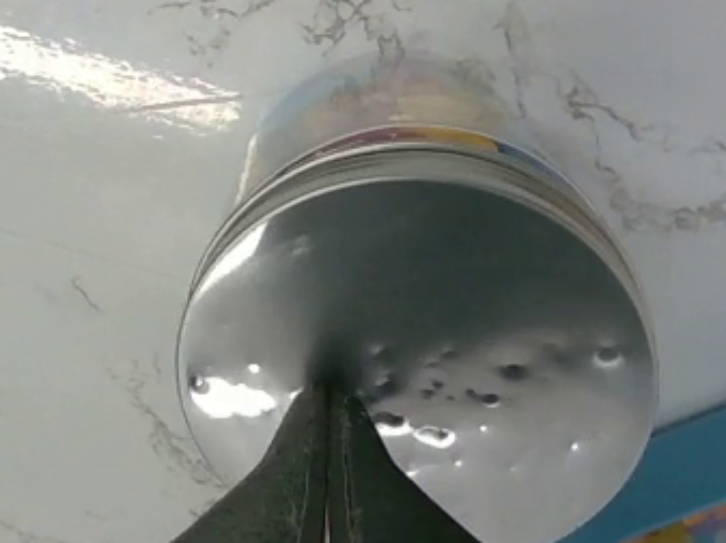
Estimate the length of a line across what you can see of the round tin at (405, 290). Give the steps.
True size ≈ 8.0 cm
Edges: (213, 238), (657, 360)
Apparent size = sqrt((657 - 213)^2 + (360 - 238)^2) = 460 px
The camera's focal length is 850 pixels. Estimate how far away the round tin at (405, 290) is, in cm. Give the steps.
Distance from the camera = focal length * true size / apparent size = 850 * 8.0 / 460 = 14.8 cm
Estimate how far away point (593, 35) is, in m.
0.224
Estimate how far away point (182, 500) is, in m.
0.286
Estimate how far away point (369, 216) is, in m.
0.137
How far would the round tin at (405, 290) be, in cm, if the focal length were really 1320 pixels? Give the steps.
Distance from the camera = focal length * true size / apparent size = 1320 * 8.0 / 460 = 23.0 cm
